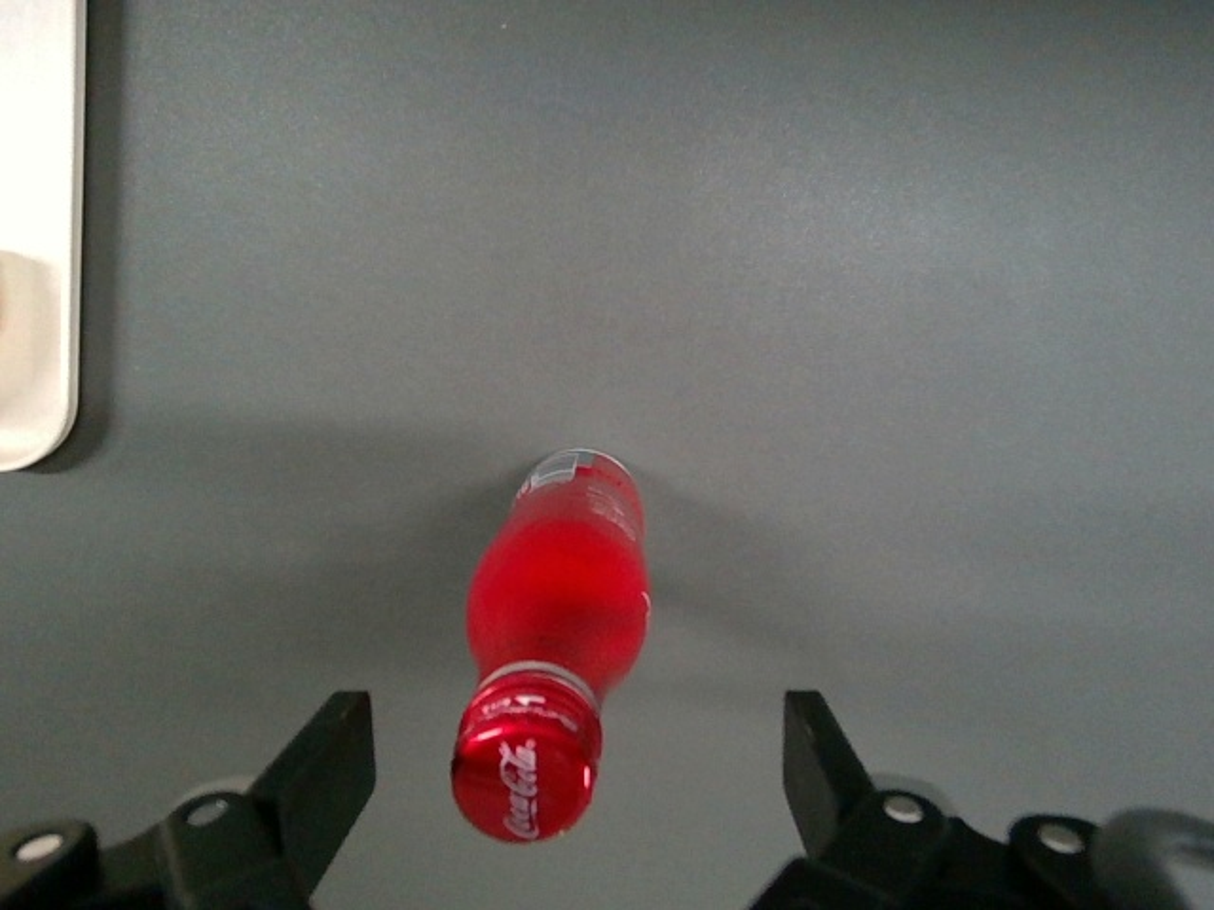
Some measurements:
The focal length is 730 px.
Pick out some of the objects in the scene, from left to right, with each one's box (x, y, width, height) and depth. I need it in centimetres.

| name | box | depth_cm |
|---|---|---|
| white plastic tray | [0, 0, 85, 470] | 26.4 |
| red Coca-Cola bottle | [451, 449, 198, 393] | 16.9 |

